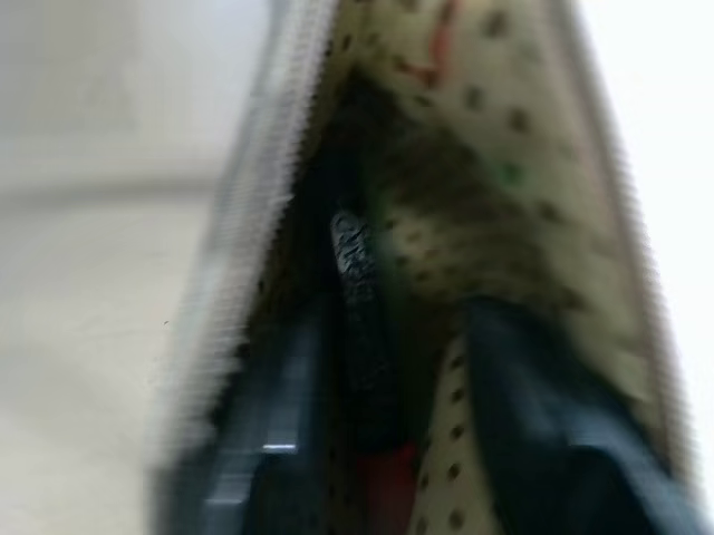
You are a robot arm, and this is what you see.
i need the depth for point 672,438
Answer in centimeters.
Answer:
6.0
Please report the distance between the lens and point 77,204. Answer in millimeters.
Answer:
139
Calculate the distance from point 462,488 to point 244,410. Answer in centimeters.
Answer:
4.7
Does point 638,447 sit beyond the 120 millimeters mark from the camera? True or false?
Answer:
False
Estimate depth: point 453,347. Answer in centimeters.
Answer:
10.1
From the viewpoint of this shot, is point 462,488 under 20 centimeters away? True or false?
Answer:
True
